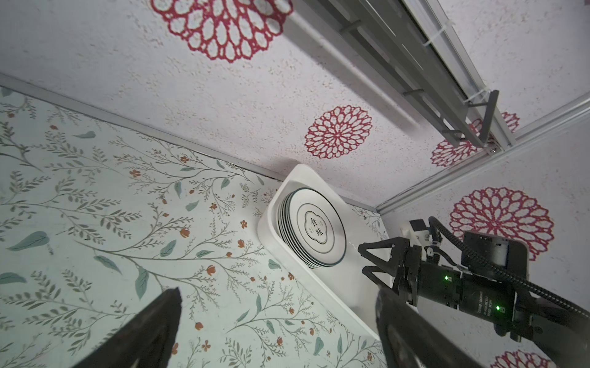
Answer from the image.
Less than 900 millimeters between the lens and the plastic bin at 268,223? Yep.
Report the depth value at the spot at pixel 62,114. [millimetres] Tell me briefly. Roughly 330 millimeters from the viewpoint.
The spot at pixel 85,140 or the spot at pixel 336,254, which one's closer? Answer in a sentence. The spot at pixel 85,140 is the nearer one.
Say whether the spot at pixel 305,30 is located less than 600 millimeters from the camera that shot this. Yep.
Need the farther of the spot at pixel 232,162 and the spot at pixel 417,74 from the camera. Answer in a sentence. That would be the spot at pixel 232,162.
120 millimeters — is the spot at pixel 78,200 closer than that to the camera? Nope.
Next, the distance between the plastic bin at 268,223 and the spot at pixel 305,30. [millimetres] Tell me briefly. About 305 millimeters, straight-line.
